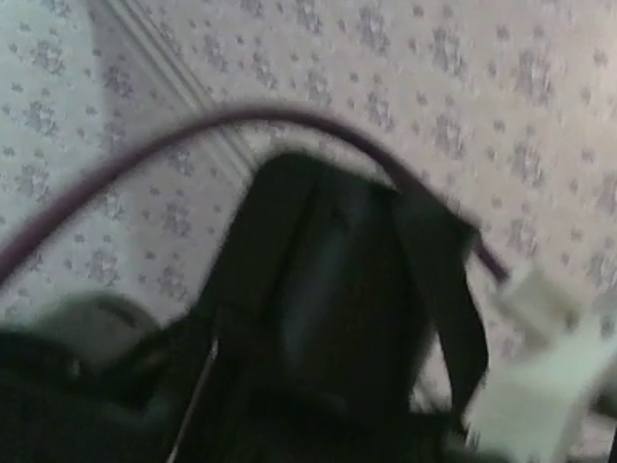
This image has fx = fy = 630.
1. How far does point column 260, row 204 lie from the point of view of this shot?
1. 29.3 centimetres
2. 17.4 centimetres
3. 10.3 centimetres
2
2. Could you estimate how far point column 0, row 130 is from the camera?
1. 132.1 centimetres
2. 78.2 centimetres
2
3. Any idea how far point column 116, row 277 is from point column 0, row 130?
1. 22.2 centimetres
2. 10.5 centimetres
1
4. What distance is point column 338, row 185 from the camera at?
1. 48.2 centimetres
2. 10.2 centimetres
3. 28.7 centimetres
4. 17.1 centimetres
4
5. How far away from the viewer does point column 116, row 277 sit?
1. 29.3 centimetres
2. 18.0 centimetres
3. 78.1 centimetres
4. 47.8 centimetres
3
